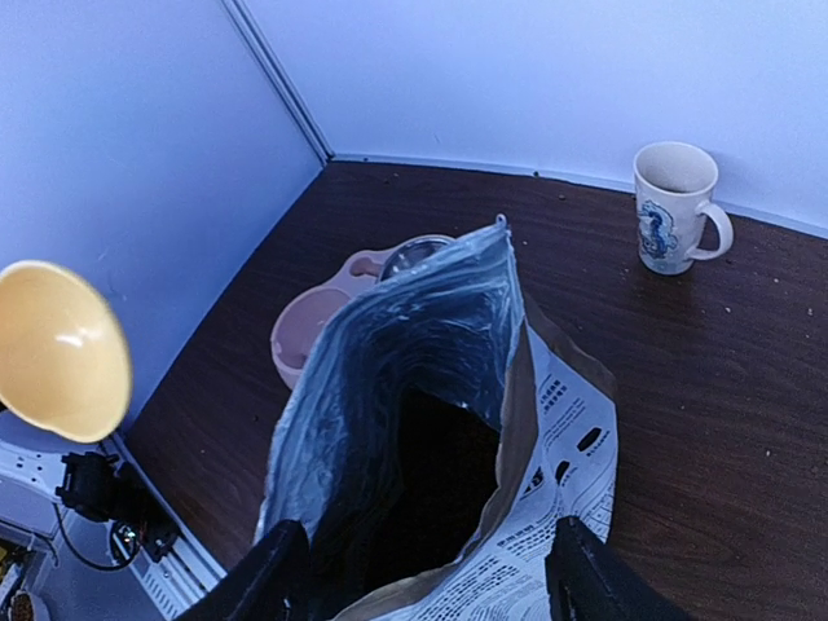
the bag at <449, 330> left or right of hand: right
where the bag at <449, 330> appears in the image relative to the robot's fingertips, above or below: above
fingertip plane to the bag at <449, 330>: 6.2 in
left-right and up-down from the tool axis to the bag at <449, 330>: 0.6 in right, 0.9 in down
